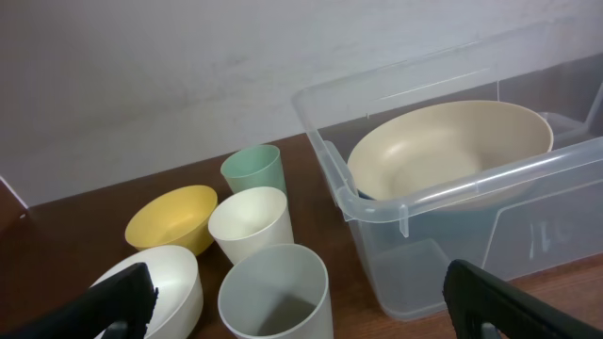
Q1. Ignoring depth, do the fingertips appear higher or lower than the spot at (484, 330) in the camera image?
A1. Higher.

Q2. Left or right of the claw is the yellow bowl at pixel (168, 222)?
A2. left

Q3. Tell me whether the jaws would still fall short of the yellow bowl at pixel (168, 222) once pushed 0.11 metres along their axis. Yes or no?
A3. Yes.

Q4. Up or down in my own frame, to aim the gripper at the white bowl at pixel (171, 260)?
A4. down

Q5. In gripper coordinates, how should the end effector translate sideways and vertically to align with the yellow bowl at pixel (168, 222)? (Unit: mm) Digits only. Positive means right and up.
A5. [-190, -183]

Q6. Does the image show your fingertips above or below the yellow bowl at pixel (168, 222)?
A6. Below.

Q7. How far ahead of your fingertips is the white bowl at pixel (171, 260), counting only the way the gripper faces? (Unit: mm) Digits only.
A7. 180

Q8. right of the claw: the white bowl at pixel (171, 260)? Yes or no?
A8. No.

